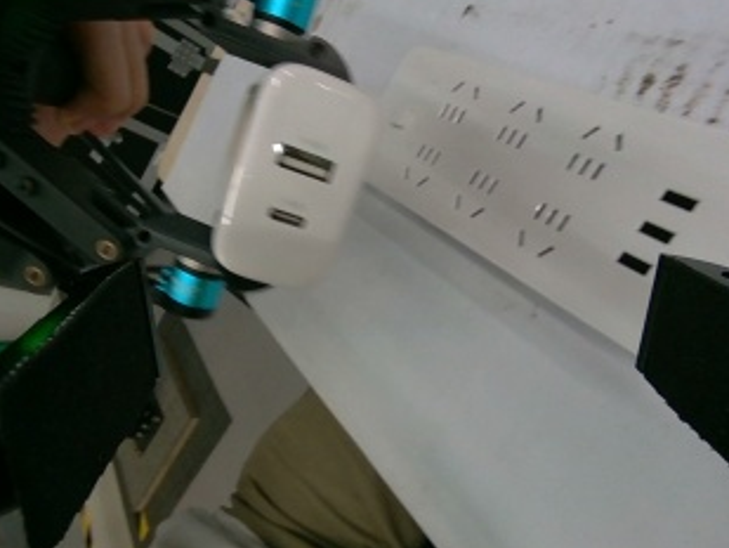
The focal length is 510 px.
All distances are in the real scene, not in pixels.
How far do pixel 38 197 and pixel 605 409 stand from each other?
0.22 m

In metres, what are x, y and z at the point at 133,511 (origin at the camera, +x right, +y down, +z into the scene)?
(-0.777, 0.797, 1.677)

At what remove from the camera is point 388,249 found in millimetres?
325

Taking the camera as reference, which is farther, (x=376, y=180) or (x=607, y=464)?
(x=376, y=180)

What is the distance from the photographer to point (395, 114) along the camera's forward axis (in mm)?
308

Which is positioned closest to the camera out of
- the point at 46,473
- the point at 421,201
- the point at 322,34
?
the point at 46,473

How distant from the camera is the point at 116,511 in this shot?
5.740 feet

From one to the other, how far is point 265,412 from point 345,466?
3.013ft

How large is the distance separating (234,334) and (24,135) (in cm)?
142.2

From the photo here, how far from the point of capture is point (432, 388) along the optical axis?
0.28m

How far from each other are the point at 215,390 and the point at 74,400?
60.16 inches

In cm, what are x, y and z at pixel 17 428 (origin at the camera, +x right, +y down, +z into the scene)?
(-4.1, 1.8, 5.8)

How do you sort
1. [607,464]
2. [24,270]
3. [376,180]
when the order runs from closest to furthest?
[24,270], [607,464], [376,180]

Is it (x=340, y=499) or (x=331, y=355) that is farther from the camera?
(x=340, y=499)

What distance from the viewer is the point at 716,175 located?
189 mm

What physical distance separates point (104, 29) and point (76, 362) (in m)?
0.14

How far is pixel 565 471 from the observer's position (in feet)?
0.73

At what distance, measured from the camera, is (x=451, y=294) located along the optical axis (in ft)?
0.94

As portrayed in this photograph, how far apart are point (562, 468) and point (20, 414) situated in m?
0.22

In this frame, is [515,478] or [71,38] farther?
[515,478]

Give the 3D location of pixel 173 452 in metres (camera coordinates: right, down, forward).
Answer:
(-0.604, 0.563, 1.586)

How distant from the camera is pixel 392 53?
371 millimetres

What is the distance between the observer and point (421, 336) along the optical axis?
0.956ft
